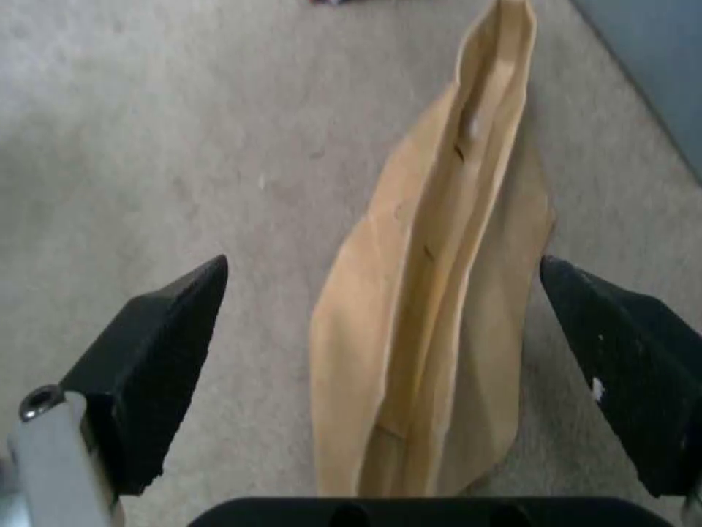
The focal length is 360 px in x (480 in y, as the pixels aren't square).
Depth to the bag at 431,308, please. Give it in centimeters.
15.9
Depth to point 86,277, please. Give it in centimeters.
21.4
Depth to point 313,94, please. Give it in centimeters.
24.7
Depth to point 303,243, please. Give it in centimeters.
20.2
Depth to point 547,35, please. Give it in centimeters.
23.3
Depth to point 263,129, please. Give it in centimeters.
24.1
